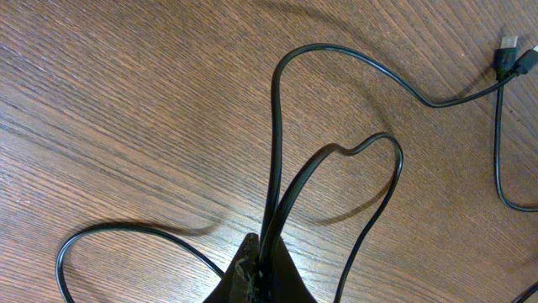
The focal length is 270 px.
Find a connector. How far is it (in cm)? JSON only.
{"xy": [507, 53], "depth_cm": 18.8}
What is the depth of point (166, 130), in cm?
14.8
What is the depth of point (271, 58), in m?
0.153
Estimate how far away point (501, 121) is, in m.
0.210
